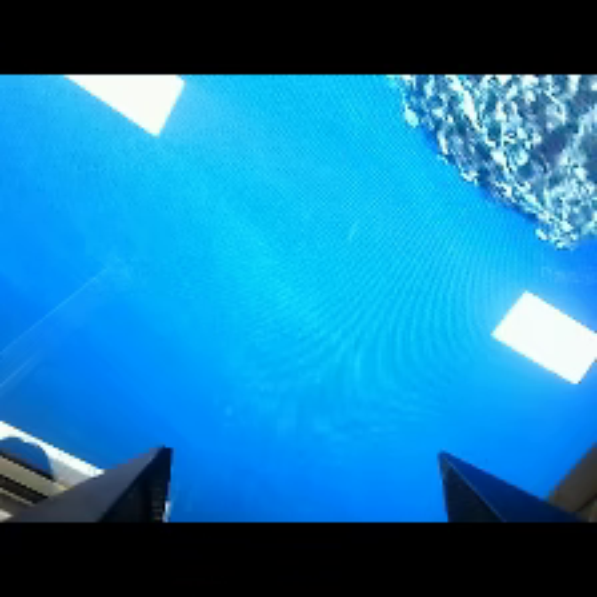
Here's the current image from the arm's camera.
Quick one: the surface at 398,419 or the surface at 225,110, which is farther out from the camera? the surface at 398,419
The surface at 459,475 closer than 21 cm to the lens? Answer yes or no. yes
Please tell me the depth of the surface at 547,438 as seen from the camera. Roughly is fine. ~36 cm
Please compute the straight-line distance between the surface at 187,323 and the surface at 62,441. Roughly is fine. ~12 cm
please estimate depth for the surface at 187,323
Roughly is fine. ~35 cm
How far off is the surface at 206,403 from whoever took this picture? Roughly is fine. ~37 cm
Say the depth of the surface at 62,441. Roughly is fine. ~39 cm
